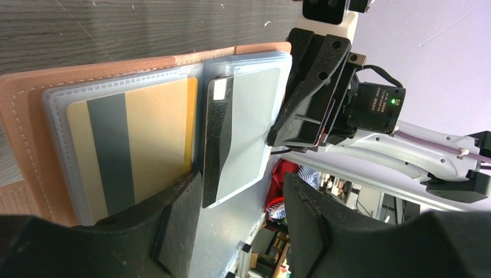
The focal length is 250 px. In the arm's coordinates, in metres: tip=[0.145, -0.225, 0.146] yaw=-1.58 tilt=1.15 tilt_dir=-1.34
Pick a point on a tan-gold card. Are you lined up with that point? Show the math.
Tan-gold card: at (145, 150)
Going straight down, the gripper lands at: (223, 164)
Offset right in the picture ≈ -0.038 m
Offset up in the picture ≈ 0.034 m
Picture right, in the arm's axes = (cos(yaw), sin(yaw)) = (cos(-1.58), sin(-1.58)) = (-0.009, -1.000)
Picture up, in the arm's axes = (-sin(yaw), cos(yaw)) = (1.000, -0.009)
Move = offset right × picture right + offset up × picture up = -0.038 × (-0.009, -1.000) + 0.034 × (1.000, -0.009) = (0.034, 0.038) m
Target = tip + move = (0.145, -0.225) + (0.034, 0.038) = (0.179, -0.187) m
Length of the move = √(0.034² + 0.038²) = 0.051 m
Lined up (within 0.02 m)? 0.051 ≥ 0.02, so no
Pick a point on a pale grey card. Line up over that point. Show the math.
Pale grey card: at (249, 128)
Going straight down, the gripper lands at: (223, 164)
Offset right in the picture ≈ 0.022 m
Offset up in the picture ≈ 0.015 m
Picture right, in the arm's axes = (cos(yaw), sin(yaw)) = (cos(-1.58), sin(-1.58)) = (-0.009, -1.000)
Picture up, in the arm's axes = (-sin(yaw), cos(yaw)) = (1.000, -0.009)
Move = offset right × picture right + offset up × picture up = 0.022 × (-0.009, -1.000) + 0.015 × (1.000, -0.009) = (0.015, -0.022) m
Target = tip + move = (0.145, -0.225) + (0.015, -0.022) = (0.160, -0.247) m
Length of the move = √(0.015² + (-0.022)²) = 0.027 m
Lined up before the move (within 0.02 m)? 0.027 ≥ 0.02, so no
